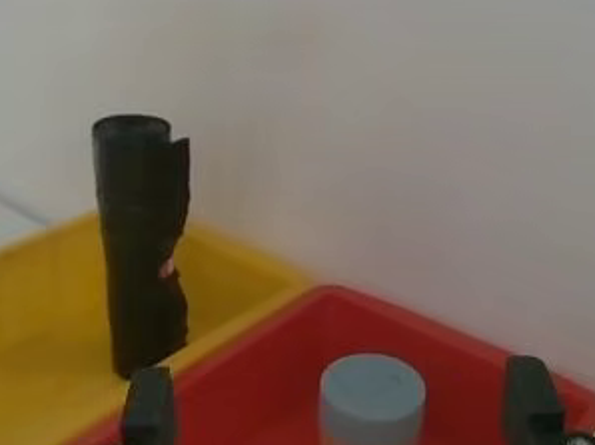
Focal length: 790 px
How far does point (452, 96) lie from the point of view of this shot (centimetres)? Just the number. 42.8
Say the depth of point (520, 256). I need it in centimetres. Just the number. 43.5
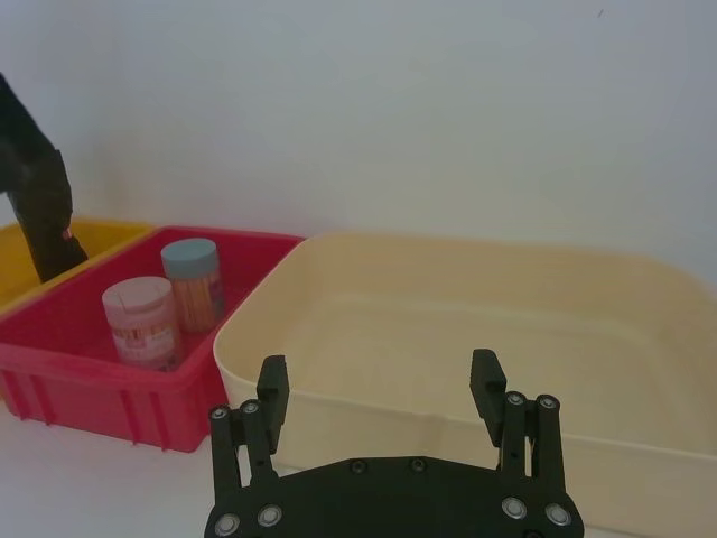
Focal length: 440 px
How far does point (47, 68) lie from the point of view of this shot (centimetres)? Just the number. 50.0
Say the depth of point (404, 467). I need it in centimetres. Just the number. 11.2
